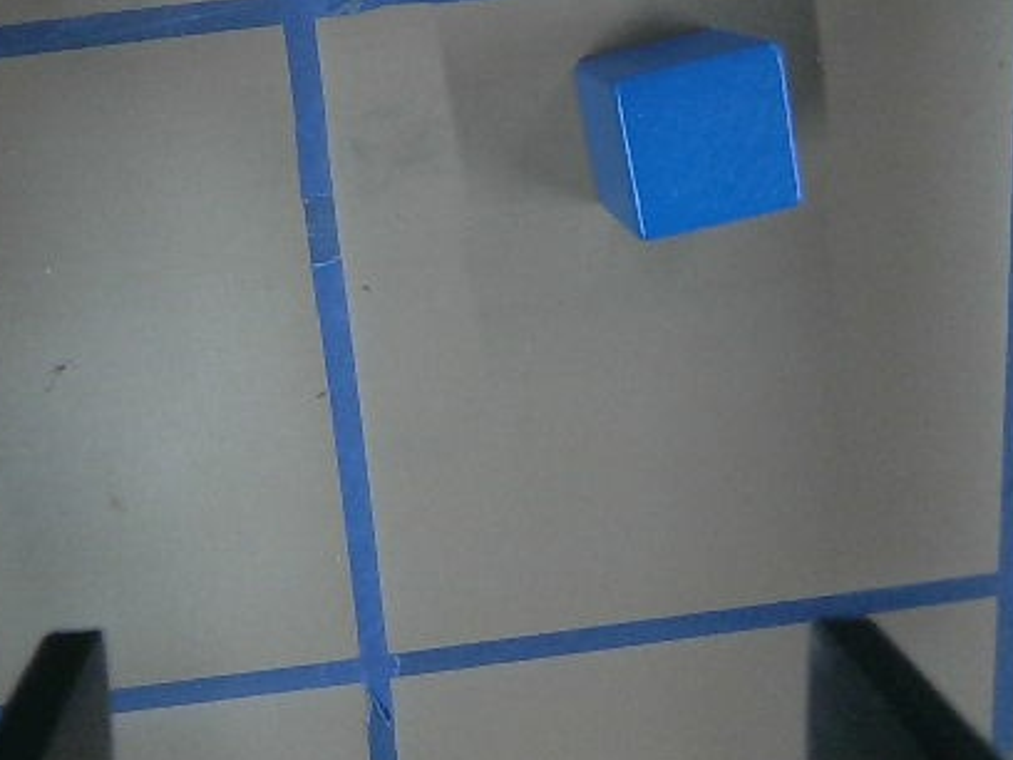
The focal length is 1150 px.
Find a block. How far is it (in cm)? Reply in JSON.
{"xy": [688, 110], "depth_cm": 32.7}
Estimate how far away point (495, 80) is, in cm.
37.2
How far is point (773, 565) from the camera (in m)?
0.421
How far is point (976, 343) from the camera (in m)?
0.404
